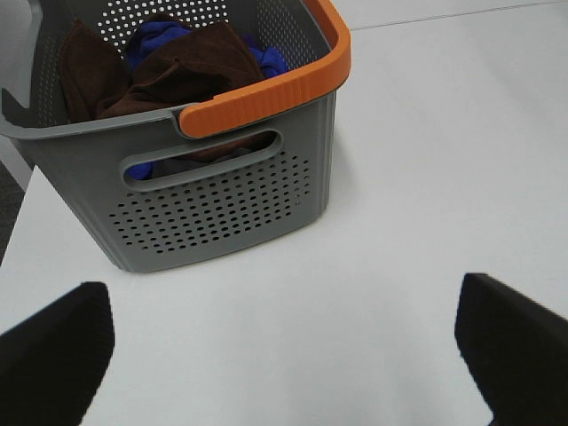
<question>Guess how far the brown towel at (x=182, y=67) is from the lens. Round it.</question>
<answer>18 inches</answer>
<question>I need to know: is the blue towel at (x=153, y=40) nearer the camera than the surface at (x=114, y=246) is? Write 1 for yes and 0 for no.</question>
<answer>0</answer>
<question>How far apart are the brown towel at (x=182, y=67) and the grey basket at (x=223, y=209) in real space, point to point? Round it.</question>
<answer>7 inches</answer>
